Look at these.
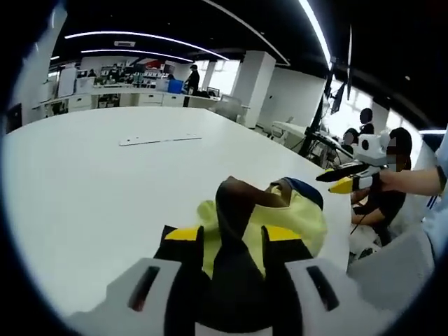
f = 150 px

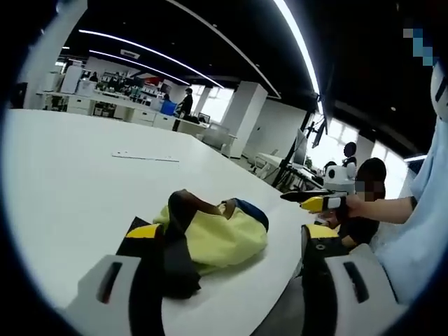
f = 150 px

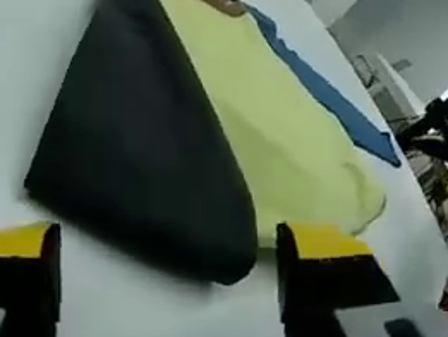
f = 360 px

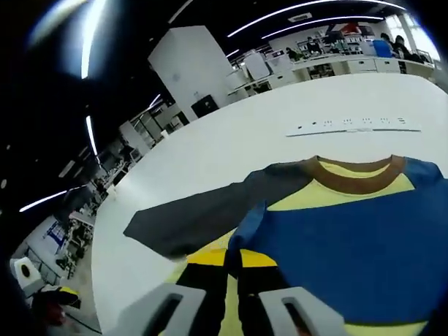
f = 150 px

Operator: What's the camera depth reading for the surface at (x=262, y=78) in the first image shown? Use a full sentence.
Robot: As far as I can tell, the surface at (x=262, y=78) in the first image shown is 3.84 meters from the camera.
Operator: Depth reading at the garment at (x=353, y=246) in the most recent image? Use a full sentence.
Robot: The z-distance from the camera to the garment at (x=353, y=246) in the most recent image is 0.08 meters.
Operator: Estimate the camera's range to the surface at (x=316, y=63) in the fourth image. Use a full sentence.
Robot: The camera's distance to the surface at (x=316, y=63) in the fourth image comes out to 1.46 meters.
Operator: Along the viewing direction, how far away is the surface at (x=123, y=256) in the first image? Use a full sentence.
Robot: Relative to the camera, the surface at (x=123, y=256) in the first image sits at a depth of 0.11 meters.
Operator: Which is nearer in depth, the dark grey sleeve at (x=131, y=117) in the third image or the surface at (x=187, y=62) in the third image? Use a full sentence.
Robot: From the camera's viewpoint, the closer of the dark grey sleeve at (x=131, y=117) in the third image and the surface at (x=187, y=62) in the third image is the dark grey sleeve at (x=131, y=117) in the third image.
